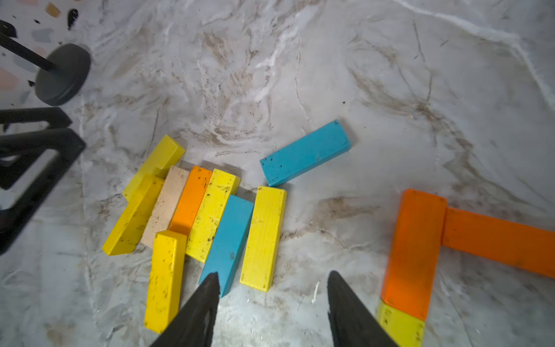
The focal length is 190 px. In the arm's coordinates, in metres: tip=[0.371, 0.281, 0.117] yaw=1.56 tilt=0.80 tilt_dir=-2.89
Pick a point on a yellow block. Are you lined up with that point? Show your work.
Yellow block: at (261, 251)
Going straight down, the gripper lands at: (301, 260)
Offset right in the image ~ -0.036 m
Offset up in the image ~ 0.009 m
Image right, in the arm's axes = (cos(yaw), sin(yaw)) = (cos(1.56), sin(1.56)) = (0.011, 1.000)
Image up, in the arm's axes = (-sin(yaw), cos(yaw)) = (-1.000, 0.011)
Move = offset right * image right + offset up * image up = -0.036 * (0.011, 1.000) + 0.009 * (-1.000, 0.011) = (-0.009, -0.036) m
Target = tip + move = (0.371, 0.281) + (-0.009, -0.036) = (0.362, 0.245) m
Length of the move = sqrt((-0.009)**2 + (-0.036)**2) = 0.037 m
Lined up (within 0.02 m)? 0.037 >= 0.02, so no
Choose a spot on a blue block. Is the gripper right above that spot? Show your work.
Blue block: at (230, 239)
Going straight down, the gripper lands at: (301, 260)
Offset right in the image ~ -0.069 m
Offset up in the image ~ 0.018 m
Image right, in the arm's axes = (cos(yaw), sin(yaw)) = (cos(1.56), sin(1.56)) = (0.011, 1.000)
Image up, in the arm's axes = (-sin(yaw), cos(yaw)) = (-1.000, 0.011)
Move = offset right * image right + offset up * image up = -0.069 * (0.011, 1.000) + 0.018 * (-1.000, 0.011) = (-0.019, -0.069) m
Target = tip + move = (0.371, 0.281) + (-0.019, -0.069) = (0.352, 0.212) m
Length of the move = sqrt((-0.019)**2 + (-0.069)**2) = 0.072 m
Lined up (within 0.02 m)? 0.072 >= 0.02, so no
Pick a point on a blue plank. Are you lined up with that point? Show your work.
Blue plank: at (324, 143)
Going straight down, the gripper lands at: (301, 260)
Offset right in the image ~ 0.029 m
Offset up in the image ~ 0.103 m
Image right, in the arm's axes = (cos(yaw), sin(yaw)) = (cos(1.56), sin(1.56)) = (0.011, 1.000)
Image up, in the arm's axes = (-sin(yaw), cos(yaw)) = (-1.000, 0.011)
Move = offset right * image right + offset up * image up = 0.029 * (0.011, 1.000) + 0.103 * (-1.000, 0.011) = (-0.103, 0.030) m
Target = tip + move = (0.371, 0.281) + (-0.103, 0.030) = (0.268, 0.311) m
Length of the move = sqrt((-0.103)**2 + 0.030**2) = 0.107 m
Lined up (within 0.02 m)? 0.107 >= 0.02, so no
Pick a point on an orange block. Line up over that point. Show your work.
Orange block: at (423, 208)
Going straight down, the gripper lands at: (301, 260)
Offset right in the image ~ 0.105 m
Offset up in the image ~ 0.042 m
Image right, in the arm's axes = (cos(yaw), sin(yaw)) = (cos(1.56), sin(1.56)) = (0.011, 1.000)
Image up, in the arm's axes = (-sin(yaw), cos(yaw)) = (-1.000, 0.011)
Move = offset right * image right + offset up * image up = 0.105 * (0.011, 1.000) + 0.042 * (-1.000, 0.011) = (-0.041, 0.105) m
Target = tip + move = (0.371, 0.281) + (-0.041, 0.105) = (0.330, 0.386) m
Length of the move = sqrt((-0.041)**2 + 0.105**2) = 0.113 m
Lined up to begin with (within 0.02 m)? 0.113 >= 0.02, so no
